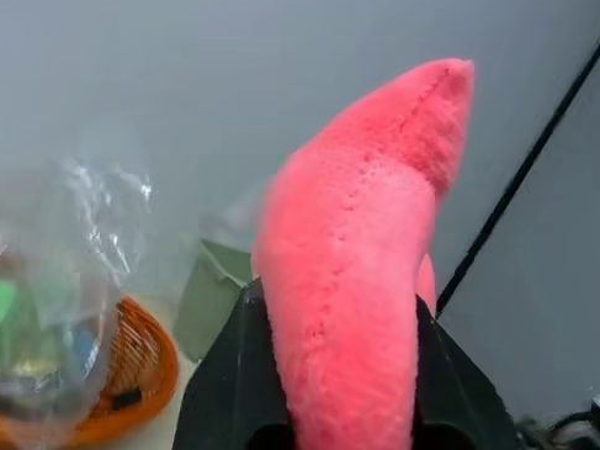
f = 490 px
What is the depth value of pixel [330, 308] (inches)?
2.3 in

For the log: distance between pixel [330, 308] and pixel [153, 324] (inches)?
21.5 in

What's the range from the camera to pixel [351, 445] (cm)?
5.5 cm

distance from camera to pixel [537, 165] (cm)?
108.1 cm

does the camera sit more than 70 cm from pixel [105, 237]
no

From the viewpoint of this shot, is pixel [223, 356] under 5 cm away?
no

